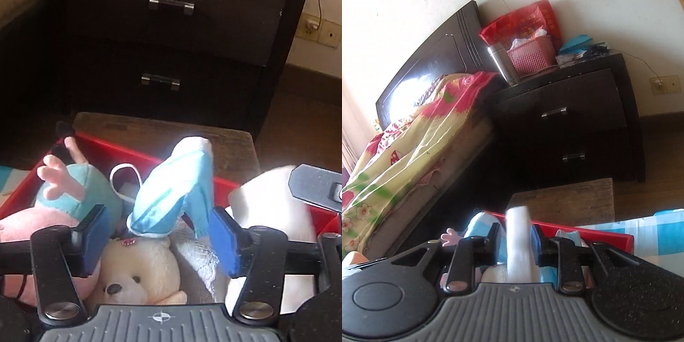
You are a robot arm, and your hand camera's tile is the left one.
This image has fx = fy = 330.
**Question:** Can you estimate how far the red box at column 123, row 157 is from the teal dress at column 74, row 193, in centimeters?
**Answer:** approx. 9.0 centimeters

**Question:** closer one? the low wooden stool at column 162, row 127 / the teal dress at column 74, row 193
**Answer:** the teal dress

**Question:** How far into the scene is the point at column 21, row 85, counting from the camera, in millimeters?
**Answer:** approx. 610 millimeters

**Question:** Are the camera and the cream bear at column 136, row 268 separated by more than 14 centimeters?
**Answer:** yes

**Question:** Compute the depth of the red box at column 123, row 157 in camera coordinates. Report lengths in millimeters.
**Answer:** approx. 313 millimeters

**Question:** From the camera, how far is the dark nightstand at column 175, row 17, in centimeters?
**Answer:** approx. 61.7 centimeters

